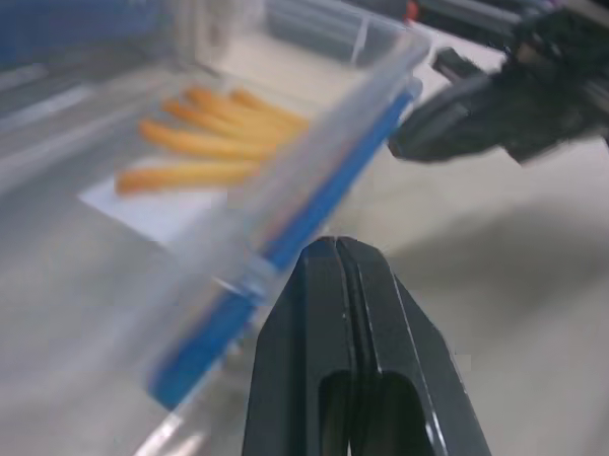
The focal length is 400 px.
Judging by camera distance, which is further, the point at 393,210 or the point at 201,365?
the point at 393,210

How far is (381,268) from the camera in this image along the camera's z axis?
76 millimetres

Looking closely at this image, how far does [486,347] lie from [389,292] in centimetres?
12.7

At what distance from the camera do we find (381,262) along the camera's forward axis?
7.7 cm

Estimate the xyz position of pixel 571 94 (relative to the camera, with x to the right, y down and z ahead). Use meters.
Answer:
(0.109, -0.055, 0.160)

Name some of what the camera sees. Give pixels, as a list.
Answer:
- container (217,153)

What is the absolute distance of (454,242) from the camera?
214 millimetres

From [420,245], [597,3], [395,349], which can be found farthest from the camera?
[420,245]

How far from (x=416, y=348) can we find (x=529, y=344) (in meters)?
0.147

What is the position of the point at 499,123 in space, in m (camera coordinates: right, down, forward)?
(0.084, -0.046, 0.171)

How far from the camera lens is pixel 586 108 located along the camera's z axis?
16.0 cm

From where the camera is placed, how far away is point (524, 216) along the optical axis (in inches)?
9.61

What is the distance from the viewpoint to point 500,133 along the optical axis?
175mm

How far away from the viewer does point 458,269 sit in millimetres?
201

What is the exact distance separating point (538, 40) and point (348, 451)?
172 mm

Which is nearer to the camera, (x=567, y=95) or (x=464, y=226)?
(x=567, y=95)

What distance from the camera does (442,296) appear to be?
0.187 m

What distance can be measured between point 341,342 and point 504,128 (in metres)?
0.152
